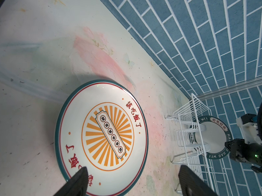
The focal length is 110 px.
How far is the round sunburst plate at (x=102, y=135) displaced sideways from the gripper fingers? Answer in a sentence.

The TCP must translate sideways to align with the round sunburst plate at (x=102, y=135), by 2.2 inches left.

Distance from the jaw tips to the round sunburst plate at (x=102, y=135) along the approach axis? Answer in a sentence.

The forward distance from the fingertips along the gripper's axis to the round sunburst plate at (x=102, y=135) is 4.2 inches.

